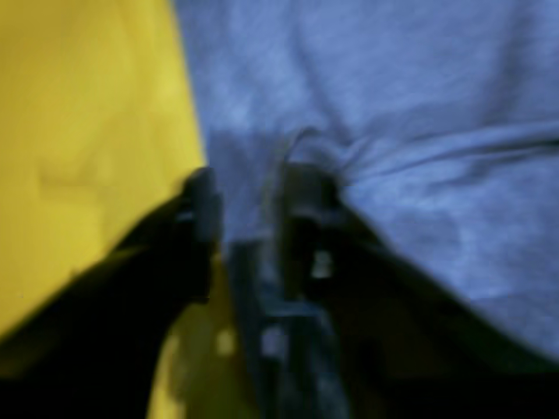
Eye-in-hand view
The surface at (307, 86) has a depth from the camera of 0.152 m.
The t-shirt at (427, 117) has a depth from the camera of 0.149 m.
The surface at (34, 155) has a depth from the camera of 0.160 m.
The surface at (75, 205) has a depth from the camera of 0.155 m.
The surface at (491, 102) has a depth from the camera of 0.148 m.
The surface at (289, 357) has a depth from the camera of 0.134 m.
